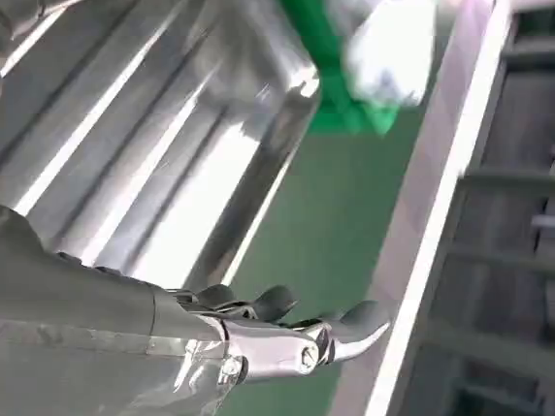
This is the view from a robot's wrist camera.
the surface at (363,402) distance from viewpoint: 2.3 m.
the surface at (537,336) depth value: 2.4 m.
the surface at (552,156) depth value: 2.8 m.
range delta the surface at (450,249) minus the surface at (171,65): 2.5 m.
